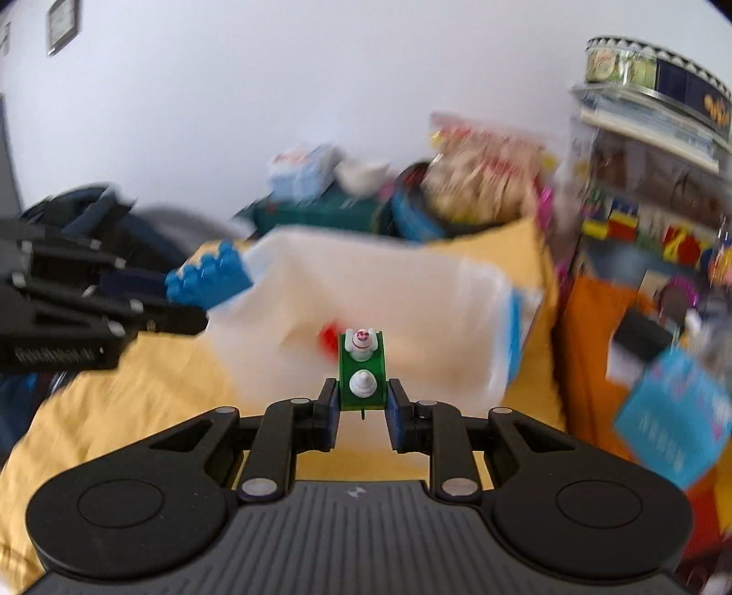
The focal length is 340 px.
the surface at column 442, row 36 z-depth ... 50.3 cm
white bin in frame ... yes
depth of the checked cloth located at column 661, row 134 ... no checked cloth in view
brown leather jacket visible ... no
